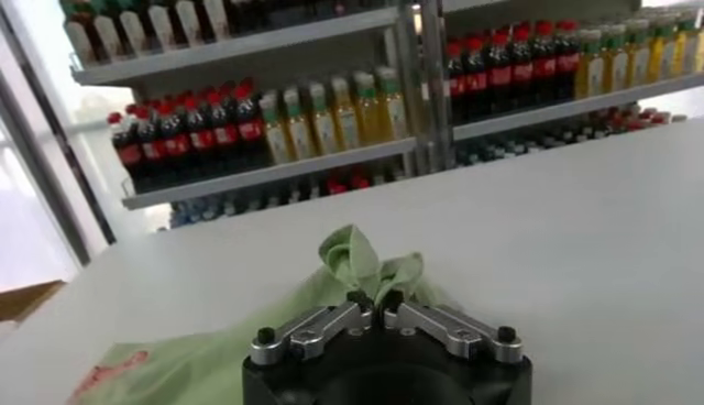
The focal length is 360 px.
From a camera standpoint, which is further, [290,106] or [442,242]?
[290,106]

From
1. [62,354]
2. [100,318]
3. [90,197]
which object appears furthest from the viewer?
[90,197]

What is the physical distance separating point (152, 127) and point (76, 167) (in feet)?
0.704

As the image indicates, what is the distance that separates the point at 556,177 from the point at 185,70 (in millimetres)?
1245

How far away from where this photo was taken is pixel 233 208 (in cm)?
121.1

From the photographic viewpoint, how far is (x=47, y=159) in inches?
65.70

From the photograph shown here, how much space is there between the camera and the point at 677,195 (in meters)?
0.394

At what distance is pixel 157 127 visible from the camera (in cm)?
102.7

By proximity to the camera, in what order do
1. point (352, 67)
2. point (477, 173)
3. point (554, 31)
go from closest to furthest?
point (477, 173)
point (554, 31)
point (352, 67)

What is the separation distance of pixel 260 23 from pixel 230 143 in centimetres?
34.1

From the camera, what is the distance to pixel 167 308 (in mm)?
375

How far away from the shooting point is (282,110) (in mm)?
1103

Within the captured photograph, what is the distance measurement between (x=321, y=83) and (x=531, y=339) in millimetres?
1013

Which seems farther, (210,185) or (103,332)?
(210,185)

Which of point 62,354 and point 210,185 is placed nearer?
point 62,354

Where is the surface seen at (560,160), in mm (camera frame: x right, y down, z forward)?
(309, -71, 534)

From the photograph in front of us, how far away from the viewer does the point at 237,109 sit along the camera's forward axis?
3.385 feet

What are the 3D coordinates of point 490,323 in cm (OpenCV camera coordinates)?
(10.8, 8.9, 28.2)

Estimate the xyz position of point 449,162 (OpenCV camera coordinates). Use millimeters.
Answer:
(273, -129, 1020)

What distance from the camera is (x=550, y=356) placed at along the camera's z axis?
244mm

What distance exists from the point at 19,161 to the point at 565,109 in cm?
227.7

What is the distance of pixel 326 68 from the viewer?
4.347ft

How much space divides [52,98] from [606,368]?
2043 millimetres
